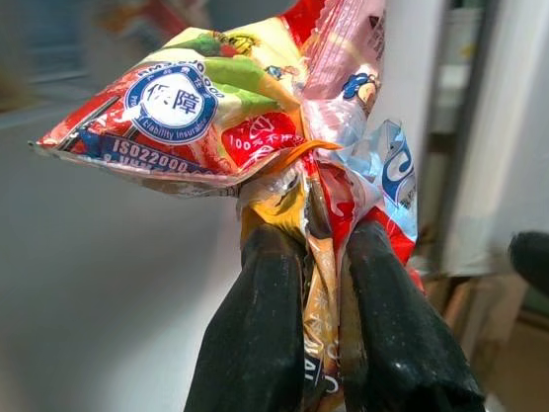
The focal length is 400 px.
- Could you estimate how much farther the spot at (x=489, y=129) is from the camera than the point at (x=240, y=129) (millimetres)?
- 230 mm
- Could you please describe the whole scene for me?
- Two dark gripper fingers are holding up a bunch of shiny, colourful plastic packaging, gathered together in the middle. The packaging has red, yellow, green, pink and blue printing, including a round blue and white emblem. Behind it are a plain grey surface on the left and a blurry background with pale upright shapes on the right.
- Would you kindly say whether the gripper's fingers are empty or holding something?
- The gripper's fingers are closed on something and holding it.
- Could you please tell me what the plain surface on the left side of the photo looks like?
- It is a smooth, plain grey surface, with a soft shadow across part of it.
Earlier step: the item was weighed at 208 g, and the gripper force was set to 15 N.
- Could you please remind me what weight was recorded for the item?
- The recorded weight was 208 g.
- Camera-to-spot at (x=483, y=132) range (millimetres)?
- 330 mm
- Tell me the distance between the camera and the spot at (x=339, y=186). Answer in millimetres.
- 95 mm
